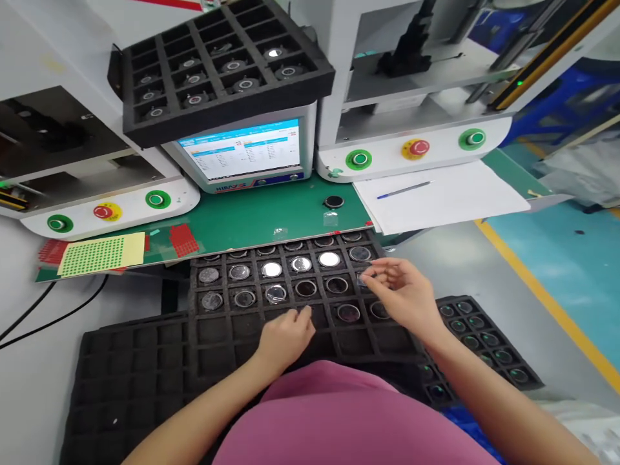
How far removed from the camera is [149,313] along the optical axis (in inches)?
29.58

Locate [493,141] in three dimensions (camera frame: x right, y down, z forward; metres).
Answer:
(0.394, -0.265, 0.538)

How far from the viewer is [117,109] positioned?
10.53 inches

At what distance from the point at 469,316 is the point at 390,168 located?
853 millimetres

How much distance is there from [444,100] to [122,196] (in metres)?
0.792

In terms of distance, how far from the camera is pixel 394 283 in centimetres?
32.5

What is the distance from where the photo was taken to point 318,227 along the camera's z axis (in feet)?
1.568

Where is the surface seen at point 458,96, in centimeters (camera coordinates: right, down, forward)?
(32.1, -40.0, 52.8)

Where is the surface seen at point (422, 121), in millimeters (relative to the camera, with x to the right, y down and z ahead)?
(241, -326, 510)

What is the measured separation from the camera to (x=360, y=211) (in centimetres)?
49.9

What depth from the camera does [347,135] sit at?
0.484m

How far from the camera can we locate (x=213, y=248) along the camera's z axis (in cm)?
44.6

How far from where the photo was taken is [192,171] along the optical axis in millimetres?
412

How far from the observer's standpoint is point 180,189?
1.454 feet

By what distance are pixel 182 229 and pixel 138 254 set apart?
0.429ft

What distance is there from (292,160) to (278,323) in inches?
16.55

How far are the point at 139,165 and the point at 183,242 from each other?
0.276m

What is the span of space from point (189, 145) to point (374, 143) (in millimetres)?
386
